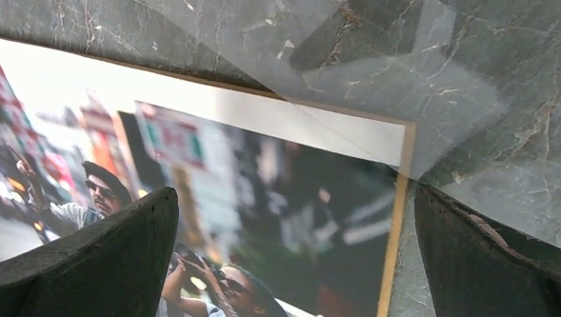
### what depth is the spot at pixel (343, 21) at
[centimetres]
12.9cm

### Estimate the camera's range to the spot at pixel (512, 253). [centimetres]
8.3cm

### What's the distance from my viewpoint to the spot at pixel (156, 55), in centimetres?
17.9cm

